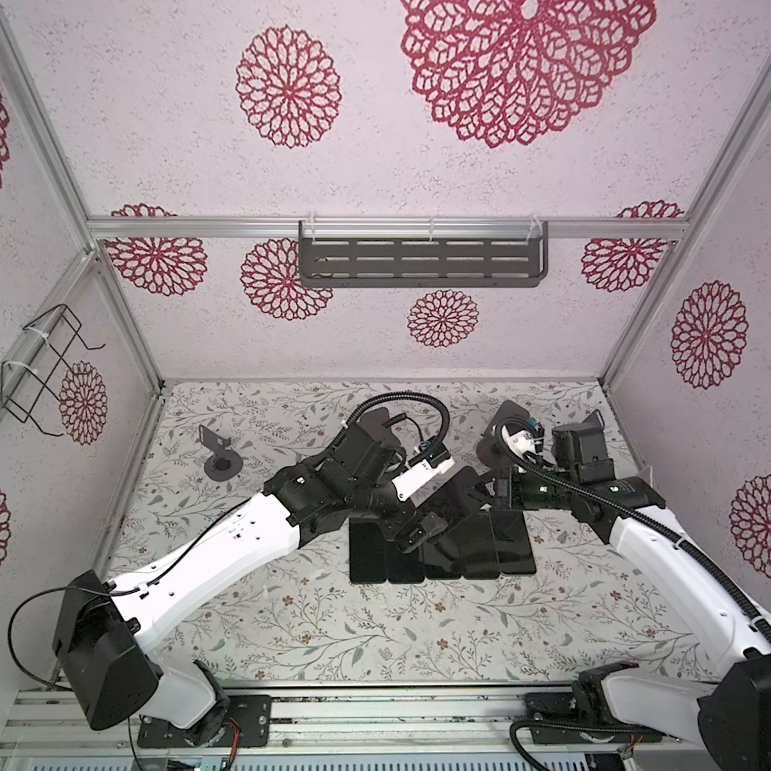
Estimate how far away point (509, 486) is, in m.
0.693
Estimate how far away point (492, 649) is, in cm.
82.8
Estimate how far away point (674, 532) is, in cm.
52.3
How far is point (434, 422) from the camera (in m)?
1.161
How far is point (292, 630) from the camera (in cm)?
84.7
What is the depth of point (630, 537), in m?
0.542
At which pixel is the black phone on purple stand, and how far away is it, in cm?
(370, 559), 92.6 cm
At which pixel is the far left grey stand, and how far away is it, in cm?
(225, 464), 106.4 cm
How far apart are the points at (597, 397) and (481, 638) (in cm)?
70.9
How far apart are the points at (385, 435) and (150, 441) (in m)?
0.773
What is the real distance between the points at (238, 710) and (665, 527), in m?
0.671
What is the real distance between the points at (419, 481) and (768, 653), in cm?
37.8
